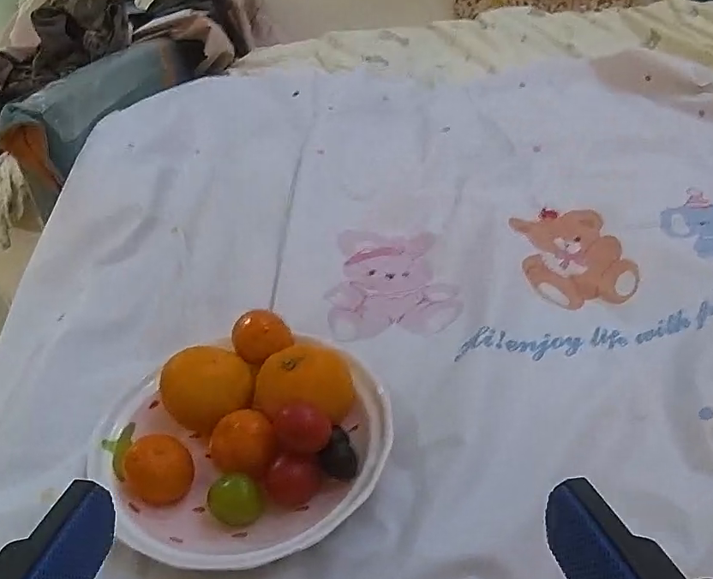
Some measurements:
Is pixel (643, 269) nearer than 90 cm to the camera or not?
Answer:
yes
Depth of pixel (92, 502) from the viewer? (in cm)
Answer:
9.2 cm
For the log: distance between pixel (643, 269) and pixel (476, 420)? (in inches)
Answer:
8.4 in
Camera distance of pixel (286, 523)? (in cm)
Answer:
27.7 cm
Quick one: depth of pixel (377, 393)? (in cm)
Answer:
32.9 cm
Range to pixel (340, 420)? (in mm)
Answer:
324 mm
